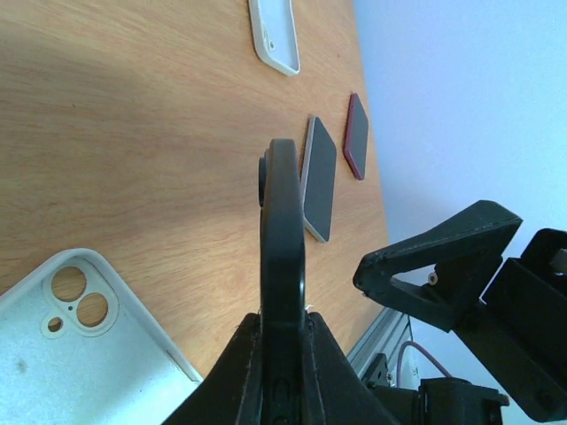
- Pick the nearer of point (90, 65) and point (350, 160).
- Point (90, 65) sits closer.
- Depth estimate for point (477, 312), please. (Unit: cm) A rough figure will do.
- 17 cm, roughly.
- Along the camera's depth axis, how much farther is point (15, 136) than point (283, 247)? (Unit: cm) A rough figure will do.
- by 8 cm
- What is the distance between point (69, 366) and point (283, 247), measured point to point? (Unit: cm) A rough figure will do.
- Roughly 14 cm in a straight line.
